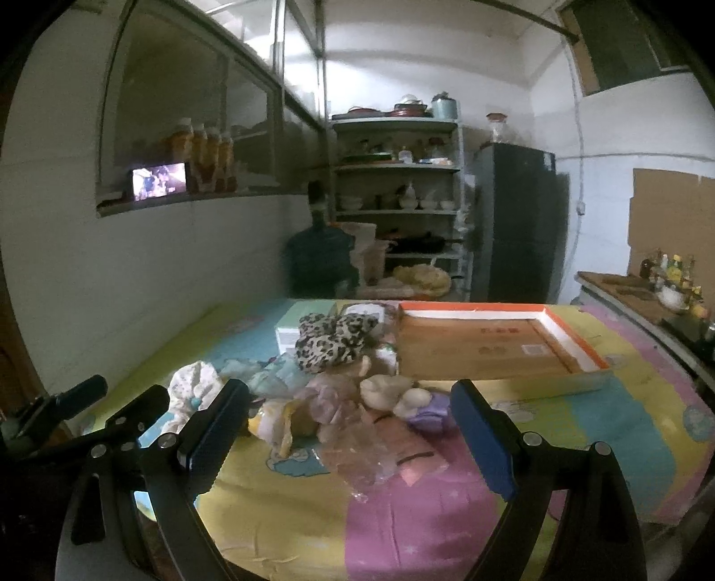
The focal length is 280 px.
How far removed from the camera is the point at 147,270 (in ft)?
1.305

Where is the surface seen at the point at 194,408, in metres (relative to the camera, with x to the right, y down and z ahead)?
(-0.171, 0.112, 0.248)

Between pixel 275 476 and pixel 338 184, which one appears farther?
pixel 338 184

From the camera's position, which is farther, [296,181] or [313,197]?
[296,181]

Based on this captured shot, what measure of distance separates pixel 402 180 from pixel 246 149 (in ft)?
4.995

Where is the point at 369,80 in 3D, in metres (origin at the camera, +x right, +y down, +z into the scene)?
(0.151, -2.011, 1.851)

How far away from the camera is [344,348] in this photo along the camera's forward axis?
26.2cm

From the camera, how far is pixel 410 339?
0.422 m

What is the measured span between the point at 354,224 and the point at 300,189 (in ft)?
1.327

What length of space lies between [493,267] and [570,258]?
726mm

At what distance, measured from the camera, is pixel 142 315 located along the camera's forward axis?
1.264 ft

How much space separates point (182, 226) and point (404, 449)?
572 millimetres

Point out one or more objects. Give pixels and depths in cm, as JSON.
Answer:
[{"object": "shallow orange-rimmed cardboard box", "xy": [483, 347], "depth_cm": 38.5}, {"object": "doll", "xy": [402, 396], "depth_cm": 24.3}]

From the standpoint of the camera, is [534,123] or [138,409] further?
[534,123]

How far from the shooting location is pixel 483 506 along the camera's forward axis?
0.159 meters

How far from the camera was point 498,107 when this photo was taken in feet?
5.821

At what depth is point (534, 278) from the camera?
1.853 m

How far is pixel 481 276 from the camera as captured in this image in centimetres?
201.6
